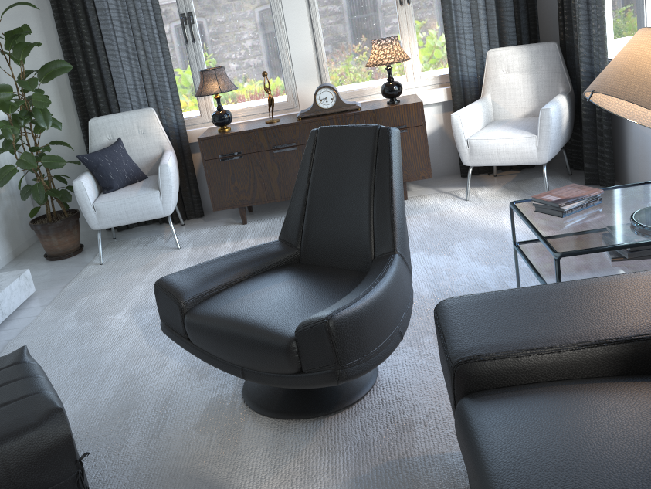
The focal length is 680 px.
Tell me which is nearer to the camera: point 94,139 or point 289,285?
point 289,285

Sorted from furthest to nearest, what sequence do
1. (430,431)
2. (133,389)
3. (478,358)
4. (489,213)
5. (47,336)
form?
(489,213)
(47,336)
(133,389)
(430,431)
(478,358)

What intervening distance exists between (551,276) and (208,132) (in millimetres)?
2628

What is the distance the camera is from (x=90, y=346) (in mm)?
3003

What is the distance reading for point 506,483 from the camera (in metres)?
1.28

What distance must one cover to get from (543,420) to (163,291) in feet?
4.40

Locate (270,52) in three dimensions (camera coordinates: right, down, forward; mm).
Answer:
(-367, -1282, 4502)

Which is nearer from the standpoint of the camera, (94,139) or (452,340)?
(452,340)

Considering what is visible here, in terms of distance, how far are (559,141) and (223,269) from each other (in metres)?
2.27

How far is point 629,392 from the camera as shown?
1.50m

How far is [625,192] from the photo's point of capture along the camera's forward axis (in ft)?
8.34

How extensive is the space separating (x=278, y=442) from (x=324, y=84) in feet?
8.60

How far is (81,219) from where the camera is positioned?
4.90 m

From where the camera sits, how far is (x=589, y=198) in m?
2.45

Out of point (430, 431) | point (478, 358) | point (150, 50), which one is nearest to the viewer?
point (478, 358)

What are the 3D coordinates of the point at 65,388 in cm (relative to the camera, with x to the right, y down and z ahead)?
(-101, 56, 267)

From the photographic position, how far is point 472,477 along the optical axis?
1388mm

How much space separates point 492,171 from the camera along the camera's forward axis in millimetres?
4570

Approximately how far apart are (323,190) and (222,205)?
1931 millimetres

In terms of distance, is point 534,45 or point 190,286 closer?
point 190,286

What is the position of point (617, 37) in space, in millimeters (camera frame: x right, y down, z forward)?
(1618, -1149, 3793)

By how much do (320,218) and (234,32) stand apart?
2419mm

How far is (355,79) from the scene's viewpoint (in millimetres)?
4553
